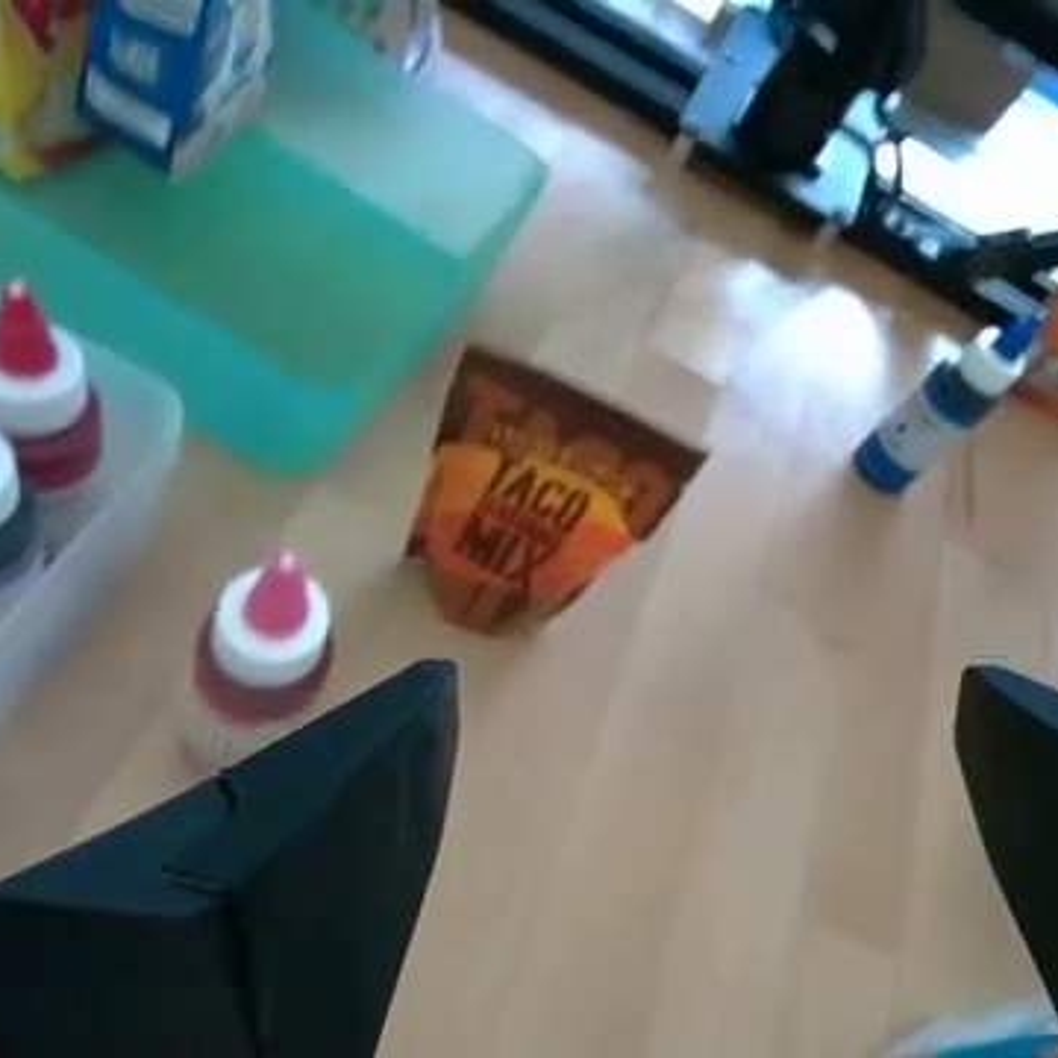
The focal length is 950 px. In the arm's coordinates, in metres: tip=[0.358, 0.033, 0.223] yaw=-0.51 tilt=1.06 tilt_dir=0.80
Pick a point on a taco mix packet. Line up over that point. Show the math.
Taco mix packet: pixel (559, 480)
Spot straight below the gripper: (334, 1040)
Gap right in the image ≈ 0.028 m
Gap up in the image ≈ 0.149 m
Image right, in the arm's axes = (cos(yaw), sin(yaw)) = (cos(-0.51), sin(-0.51)) = (0.873, -0.488)
Image up, in the arm's axes = (-sin(yaw), cos(yaw)) = (0.488, 0.873)
Move = gap right * image right + gap up * image up = 0.028 * (0.873, -0.488) + 0.149 * (0.488, 0.873) = (0.097, 0.116) m
Target = tip + move = (0.358, 0.033) + (0.097, 0.116) = (0.455, 0.149) m
Distance to move = sqrt(0.097^2 + 0.116^2) = 0.151 m
Already lined up (within 0.02 m)? 0.151 >= 0.02, so no
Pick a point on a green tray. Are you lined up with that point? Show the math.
Green tray: pixel (277, 277)
Spot straight below the gripper: (334, 1040)
Gap right in the image ≈ -0.079 m
Gap up in the image ≈ 0.295 m
Image right, in the arm's axes = (cos(yaw), sin(yaw)) = (cos(-0.51), sin(-0.51)) = (0.873, -0.488)
Image up, in the arm's axes = (-sin(yaw), cos(yaw)) = (0.488, 0.873)
Move = gap right * image right + gap up * image up = -0.079 * (0.873, -0.488) + 0.295 * (0.488, 0.873) = (0.075, 0.296) m
Target = tip + move = (0.358, 0.033) + (0.075, 0.296) = (0.433, 0.329) m
Distance to move = sqrt(0.075^2 + 0.296^2) = 0.305 m
Lined up (within 0.02 m)? 0.305 >= 0.02, so no
